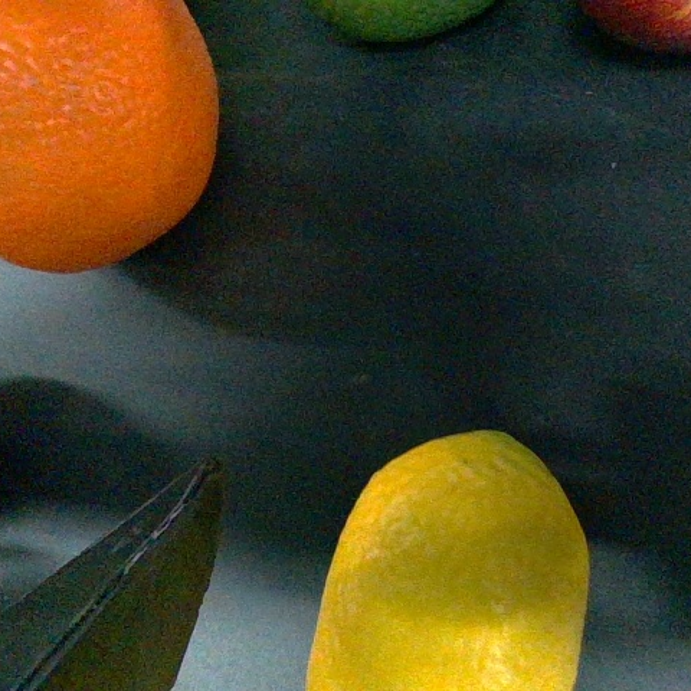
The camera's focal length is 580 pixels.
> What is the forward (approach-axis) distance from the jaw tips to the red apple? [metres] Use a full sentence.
Along the gripper's pointing direction, the red apple lies ahead of the fingertips by 0.089 meters.
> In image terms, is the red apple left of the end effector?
No
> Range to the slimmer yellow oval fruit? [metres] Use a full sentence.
The range from the camera to the slimmer yellow oval fruit is 0.092 meters.
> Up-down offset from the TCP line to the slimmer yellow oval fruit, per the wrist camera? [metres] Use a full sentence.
Viewed through the wrist-mounted camera, the slimmer yellow oval fruit is displaced vertically from the gripper's boresight by 0.008 meters down.
